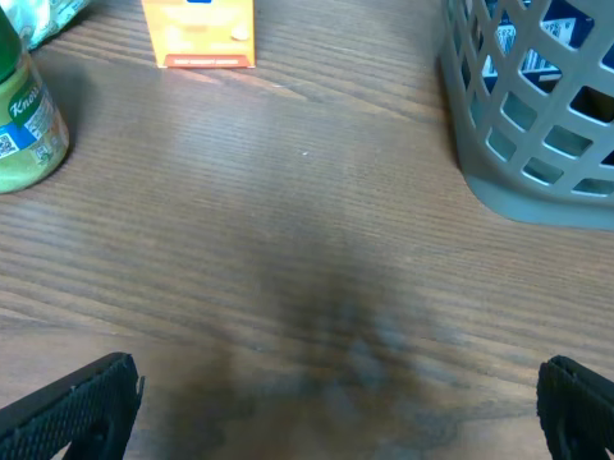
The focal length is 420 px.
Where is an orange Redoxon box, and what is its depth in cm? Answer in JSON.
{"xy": [201, 30], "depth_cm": 27.0}
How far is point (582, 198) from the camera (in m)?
0.241
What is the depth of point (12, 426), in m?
0.061
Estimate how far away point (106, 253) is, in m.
0.208
